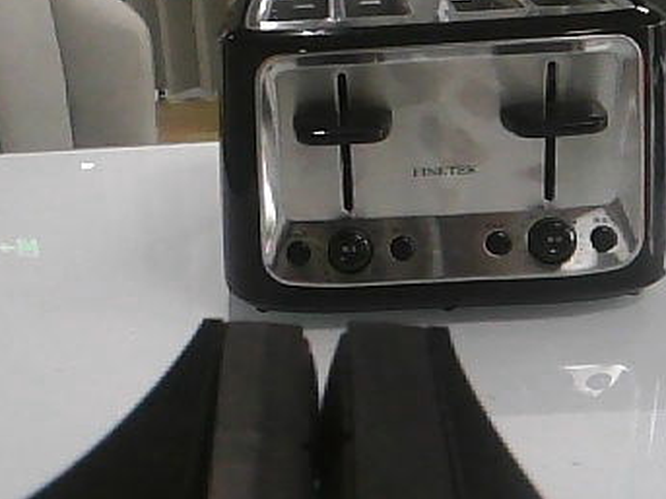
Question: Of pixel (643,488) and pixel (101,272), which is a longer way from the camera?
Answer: pixel (101,272)

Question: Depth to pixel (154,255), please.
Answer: 0.676m

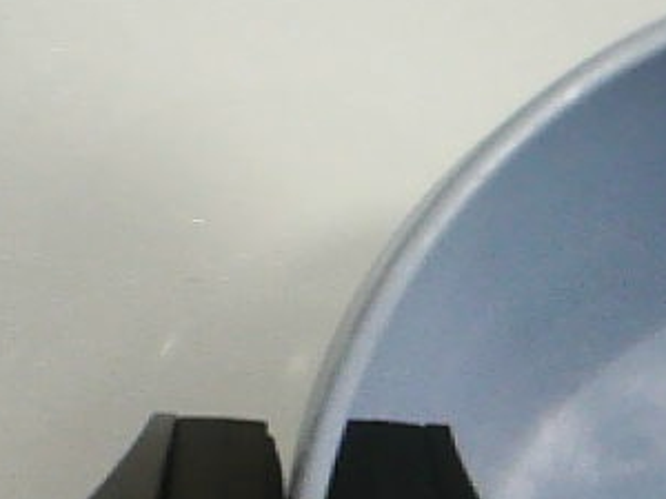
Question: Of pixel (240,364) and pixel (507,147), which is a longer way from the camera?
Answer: pixel (240,364)

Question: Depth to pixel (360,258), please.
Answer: 0.318m

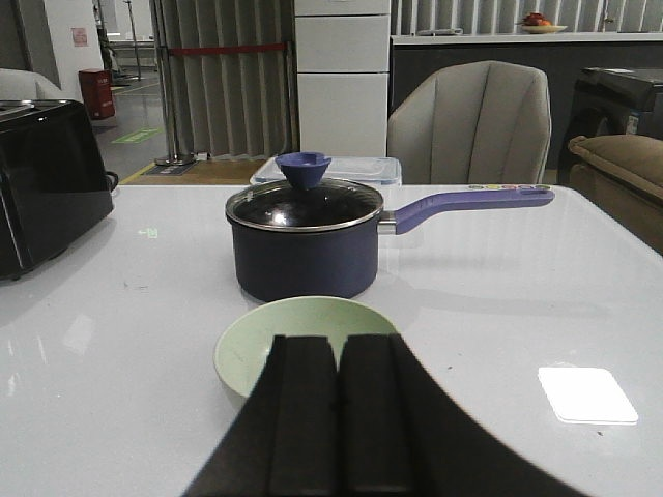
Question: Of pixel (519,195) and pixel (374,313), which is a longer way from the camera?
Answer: pixel (519,195)

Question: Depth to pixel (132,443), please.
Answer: 0.362m

